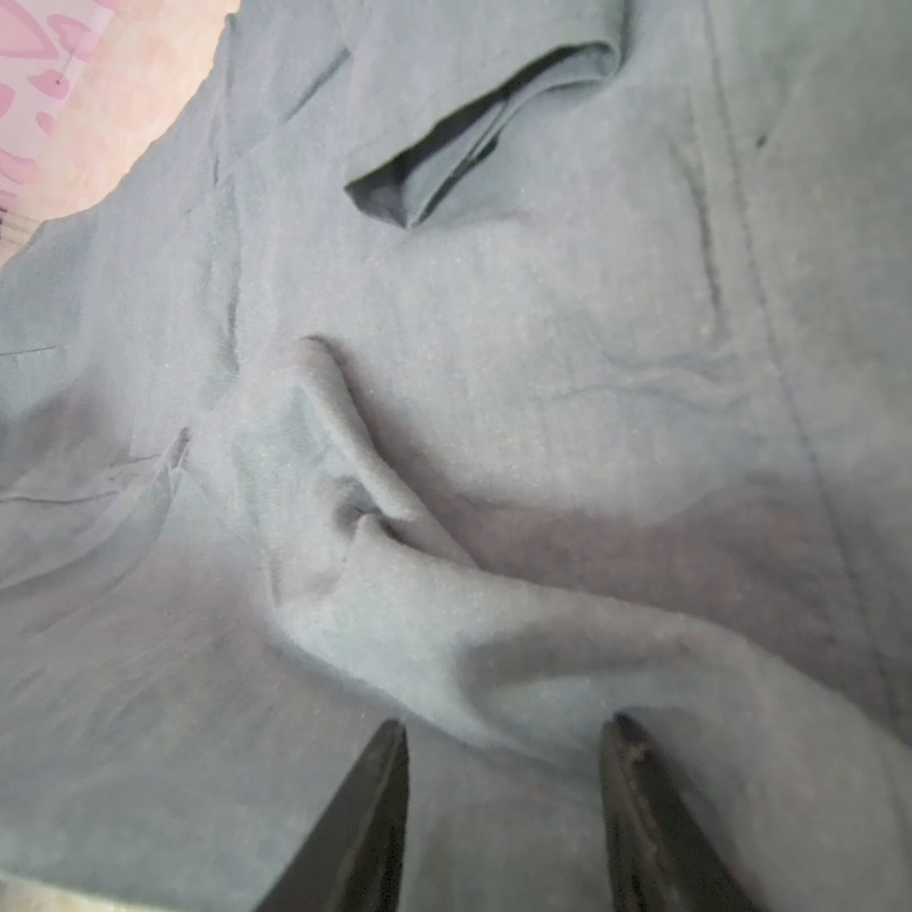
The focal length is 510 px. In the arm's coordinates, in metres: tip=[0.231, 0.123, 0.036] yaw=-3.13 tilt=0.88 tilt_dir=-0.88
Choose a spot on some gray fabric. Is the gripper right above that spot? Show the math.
Gray fabric: at (749, 435)
Going straight down, the gripper lands at: (530, 731)
Error right in the image ≈ 0.045 m
Error up in the image ≈ 0.052 m
Image right, in the arm's axes = (cos(yaw), sin(yaw)) = (cos(-3.13), sin(-3.13)) = (-1.000, -0.012)
Image up, in the arm's axes = (-sin(yaw), cos(yaw)) = (0.012, -1.000)
Move = error right × image right + error up × image up = 0.045 × (-1.000, -0.012) + 0.052 × (0.012, -1.000) = (-0.044, -0.053) m
New position = tip + move = (0.231, 0.123) + (-0.044, -0.053) = (0.187, 0.070) m
Distance to move = √((-0.044)² + (-0.053)²) = 0.069 m
Lined up (within 0.02 m)? 0.069 ≥ 0.02, so no
